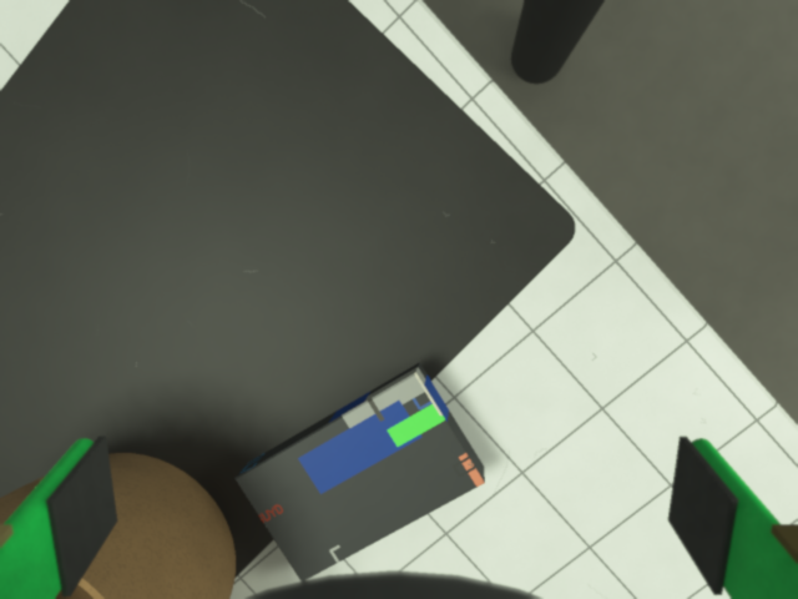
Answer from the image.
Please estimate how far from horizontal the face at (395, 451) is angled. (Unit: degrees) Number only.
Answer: 0
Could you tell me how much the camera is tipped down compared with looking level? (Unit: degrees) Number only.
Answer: 80
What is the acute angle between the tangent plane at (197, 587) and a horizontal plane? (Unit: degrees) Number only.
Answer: 87
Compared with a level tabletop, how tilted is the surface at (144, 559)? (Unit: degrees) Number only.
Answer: 89
